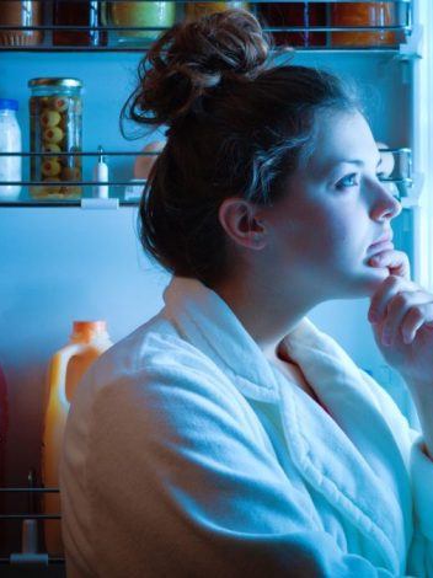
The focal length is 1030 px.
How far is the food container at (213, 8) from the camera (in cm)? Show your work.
Edge pixels: (184, 10), (249, 6)
Physical span ≈ 10.9 cm
Span in pixels = √((249 − 184)² + (10 − 6)²) = 65 px
Distance from the camera = focal length × physical span / span in pixels = 1030 × 10.9 / 65 = 172.7 cm
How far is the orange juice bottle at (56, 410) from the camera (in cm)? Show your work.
Edge pixels: (100, 320), (46, 551)
Physical span ≈ 40.3 cm
Span in pixels = √((100 − 46)² + (551 − 320)²) = 237 px
Distance from the camera = focal length × physical span / span in pixels = 1030 × 40.3 / 237 = 175.1 cm
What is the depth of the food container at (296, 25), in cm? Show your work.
Edge pixels: (259, 17), (327, 17)
Physical span ≈ 11.6 cm
Span in pixels = 327 − 259 = 68 px
Distance from the camera = focal length × physical span / span in pixels = 1030 × 11.6 / 68 = 175.7 cm
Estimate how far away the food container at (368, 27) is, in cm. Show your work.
Edge pixels: (330, 23), (395, 23)
Physical span ≈ 11.0 cm
Span in pixels = 395 − 330 = 65 px
Distance from the camera = focal length × physical span / span in pixels = 1030 × 11.0 / 65 = 174.3 cm
